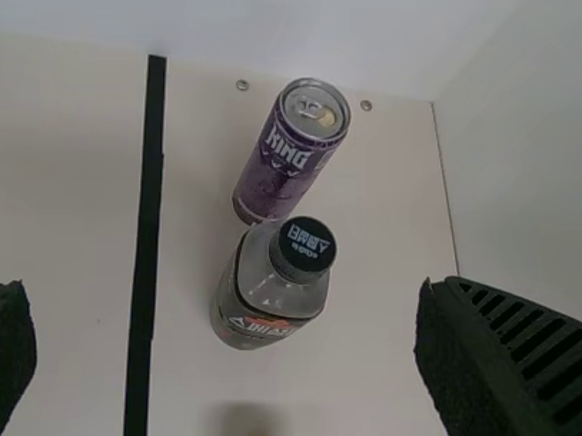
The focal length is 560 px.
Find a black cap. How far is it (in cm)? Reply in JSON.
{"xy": [303, 246], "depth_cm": 34.6}
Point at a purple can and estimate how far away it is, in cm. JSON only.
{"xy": [308, 123], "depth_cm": 40.0}
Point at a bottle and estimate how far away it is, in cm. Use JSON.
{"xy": [272, 289], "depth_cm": 36.6}
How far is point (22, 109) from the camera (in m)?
0.510
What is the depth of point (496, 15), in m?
0.532
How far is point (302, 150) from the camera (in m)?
0.408
